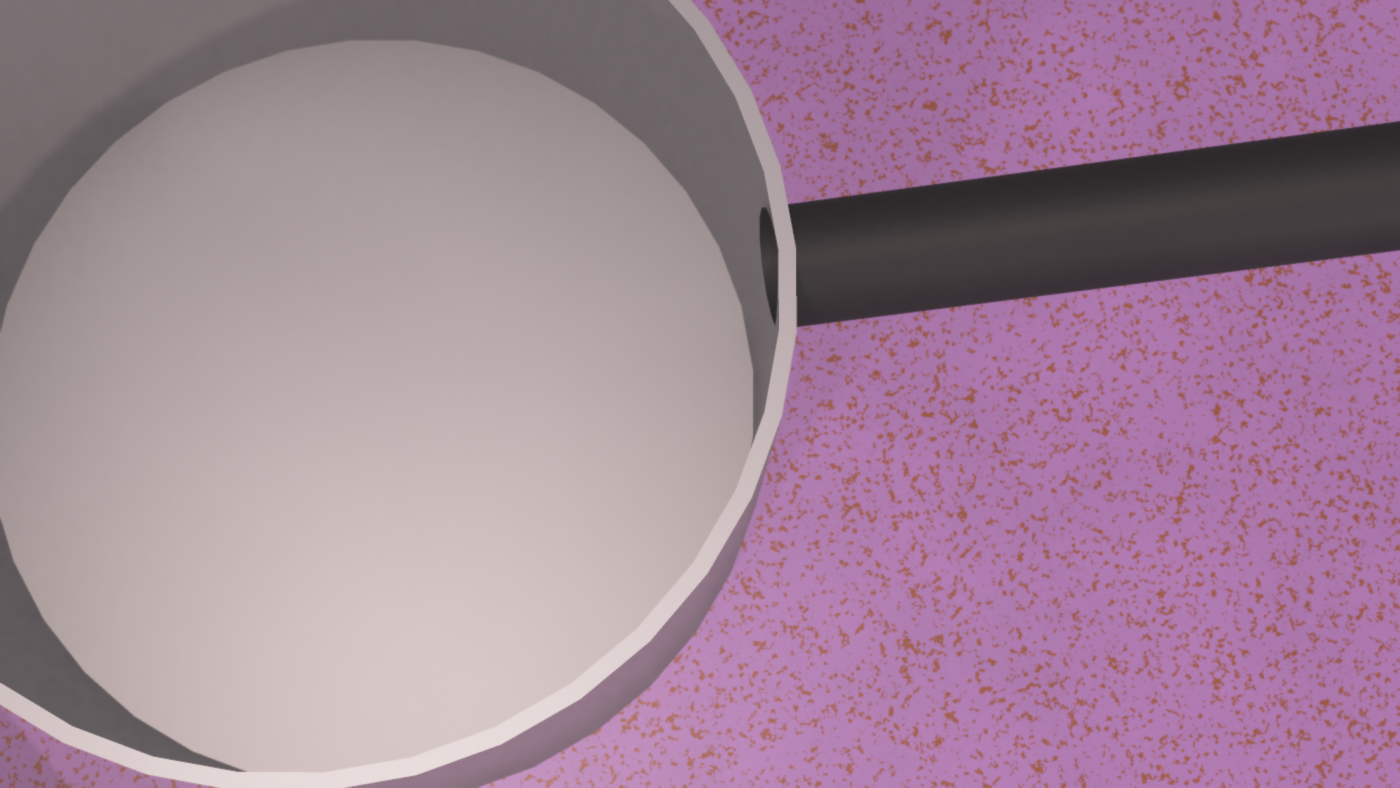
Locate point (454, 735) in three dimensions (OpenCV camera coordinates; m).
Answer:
(-0.049, 0.069, 0.490)

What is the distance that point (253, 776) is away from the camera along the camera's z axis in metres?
0.398

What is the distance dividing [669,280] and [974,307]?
2.54 inches

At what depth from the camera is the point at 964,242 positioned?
1.353 feet

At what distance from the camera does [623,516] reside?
49.9cm

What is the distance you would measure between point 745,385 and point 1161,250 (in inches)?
4.73

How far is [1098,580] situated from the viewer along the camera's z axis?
19.70 inches

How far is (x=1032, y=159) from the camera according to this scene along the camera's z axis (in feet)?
1.706

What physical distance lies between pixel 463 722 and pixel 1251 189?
0.192 metres

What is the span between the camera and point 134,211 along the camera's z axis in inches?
20.21

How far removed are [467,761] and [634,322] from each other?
12.7 centimetres

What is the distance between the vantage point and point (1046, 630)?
19.62 inches

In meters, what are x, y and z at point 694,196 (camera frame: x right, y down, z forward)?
(-0.001, -0.041, 0.508)

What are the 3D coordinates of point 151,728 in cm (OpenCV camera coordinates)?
(-10.9, 6.7, 48.5)

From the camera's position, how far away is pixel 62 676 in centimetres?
46.3

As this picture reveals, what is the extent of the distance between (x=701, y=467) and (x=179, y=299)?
0.115 meters

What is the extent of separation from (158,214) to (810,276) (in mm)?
165

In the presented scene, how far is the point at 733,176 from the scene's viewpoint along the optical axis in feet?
1.500
